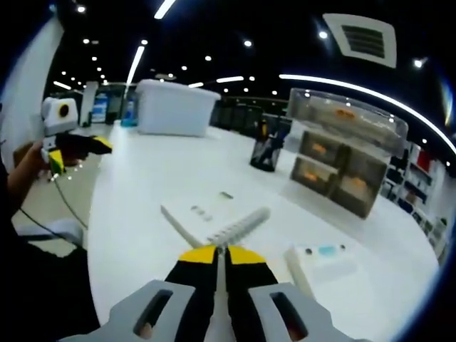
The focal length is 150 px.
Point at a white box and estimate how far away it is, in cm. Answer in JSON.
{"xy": [172, 108], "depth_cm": 59.5}
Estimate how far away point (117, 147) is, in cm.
35.5
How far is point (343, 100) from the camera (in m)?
0.163
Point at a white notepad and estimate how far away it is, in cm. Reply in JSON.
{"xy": [221, 217], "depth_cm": 15.5}
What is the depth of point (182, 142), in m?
0.548
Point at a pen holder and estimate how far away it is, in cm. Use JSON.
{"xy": [266, 149], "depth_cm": 40.2}
